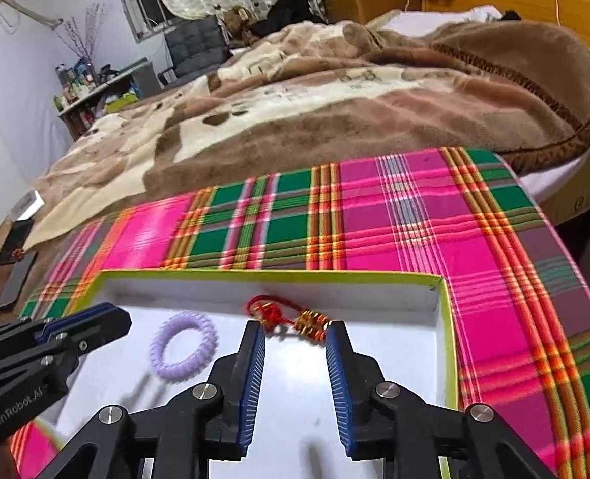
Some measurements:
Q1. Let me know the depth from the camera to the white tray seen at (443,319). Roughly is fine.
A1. 15 cm.

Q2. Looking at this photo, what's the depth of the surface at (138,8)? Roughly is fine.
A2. 182 cm.

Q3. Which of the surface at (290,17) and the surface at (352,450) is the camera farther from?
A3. The surface at (290,17).

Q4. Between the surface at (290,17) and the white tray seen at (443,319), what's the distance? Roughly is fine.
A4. 242 cm.

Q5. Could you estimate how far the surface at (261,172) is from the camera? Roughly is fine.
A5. 50 cm.

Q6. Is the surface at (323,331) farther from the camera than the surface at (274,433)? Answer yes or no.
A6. Yes.

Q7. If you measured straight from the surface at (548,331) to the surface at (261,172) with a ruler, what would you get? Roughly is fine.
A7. 45 cm.

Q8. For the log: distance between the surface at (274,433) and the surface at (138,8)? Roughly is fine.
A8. 292 cm.

